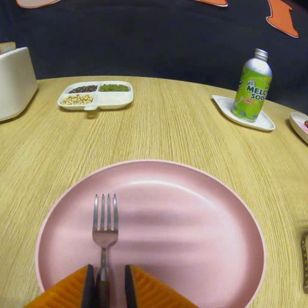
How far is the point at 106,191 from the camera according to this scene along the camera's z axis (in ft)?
0.624

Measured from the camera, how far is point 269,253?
0.164 metres

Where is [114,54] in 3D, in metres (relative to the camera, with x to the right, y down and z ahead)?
(-0.106, -0.389, 0.591)

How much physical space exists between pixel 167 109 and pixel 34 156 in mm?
260

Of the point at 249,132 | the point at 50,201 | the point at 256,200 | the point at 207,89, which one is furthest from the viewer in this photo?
the point at 207,89

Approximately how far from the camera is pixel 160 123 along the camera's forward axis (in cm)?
33.7

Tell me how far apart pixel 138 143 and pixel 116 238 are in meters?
0.164

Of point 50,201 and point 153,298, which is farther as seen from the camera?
point 50,201

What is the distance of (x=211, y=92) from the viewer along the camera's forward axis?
0.523 meters

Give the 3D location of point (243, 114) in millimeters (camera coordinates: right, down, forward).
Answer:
(189, -101, 385)

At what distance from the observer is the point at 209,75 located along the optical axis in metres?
0.618

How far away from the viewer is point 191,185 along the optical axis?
210mm

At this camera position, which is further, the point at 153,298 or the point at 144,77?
the point at 144,77

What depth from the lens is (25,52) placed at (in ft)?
1.038

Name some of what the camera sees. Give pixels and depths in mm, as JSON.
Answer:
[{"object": "fork", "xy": [104, 222], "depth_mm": 164}]

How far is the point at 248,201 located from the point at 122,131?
0.690 ft

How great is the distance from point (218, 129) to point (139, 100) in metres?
0.173

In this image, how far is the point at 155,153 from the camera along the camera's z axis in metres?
0.268
